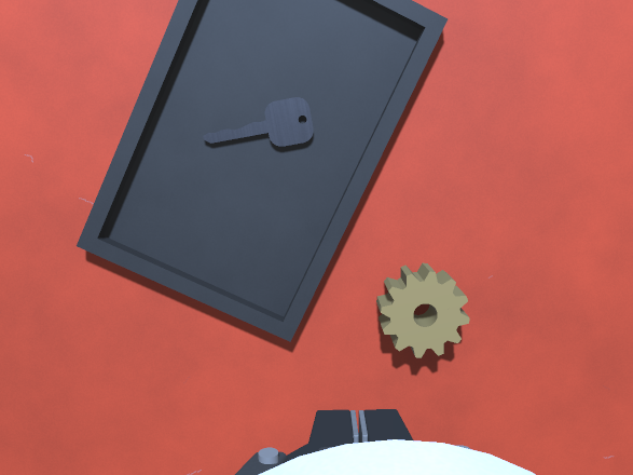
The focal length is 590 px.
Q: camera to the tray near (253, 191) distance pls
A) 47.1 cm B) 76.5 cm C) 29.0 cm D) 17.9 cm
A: C
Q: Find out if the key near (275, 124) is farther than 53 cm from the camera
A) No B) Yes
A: A
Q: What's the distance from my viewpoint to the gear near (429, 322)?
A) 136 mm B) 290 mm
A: B
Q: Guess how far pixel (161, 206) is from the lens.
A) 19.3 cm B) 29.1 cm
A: B
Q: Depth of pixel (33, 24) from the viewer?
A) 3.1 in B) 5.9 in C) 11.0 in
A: C
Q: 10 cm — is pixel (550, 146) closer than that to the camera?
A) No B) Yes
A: A
